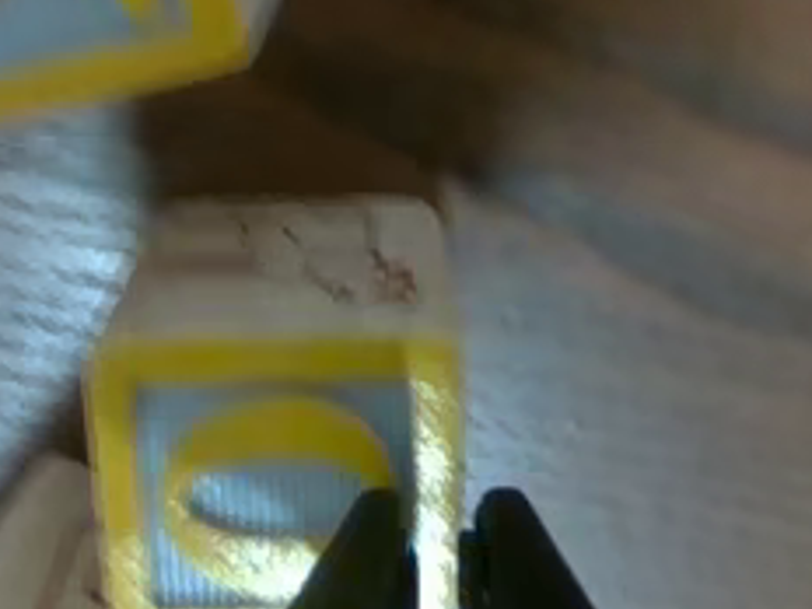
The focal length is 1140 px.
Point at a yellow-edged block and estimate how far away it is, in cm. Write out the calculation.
Pixel: (281, 365)
Endpoints: (92, 426), (460, 418)
Size in the image = √((460 - 92)² + (426 - 418)²) = 368 px
Physical size ≈ 2.9 cm
Depth = focal length · physical size / size in the image = 1140 · 2.9 / 368 = 9.0 cm
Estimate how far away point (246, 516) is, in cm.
9.3
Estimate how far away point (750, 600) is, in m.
0.137
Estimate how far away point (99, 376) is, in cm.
9.0
